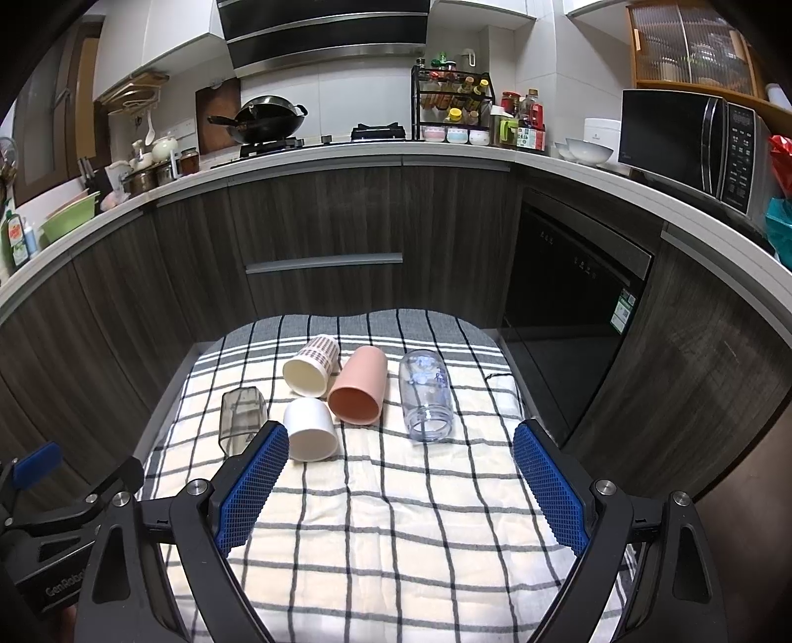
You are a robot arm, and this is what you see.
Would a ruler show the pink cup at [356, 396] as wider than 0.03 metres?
Yes
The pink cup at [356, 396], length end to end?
0.117 metres
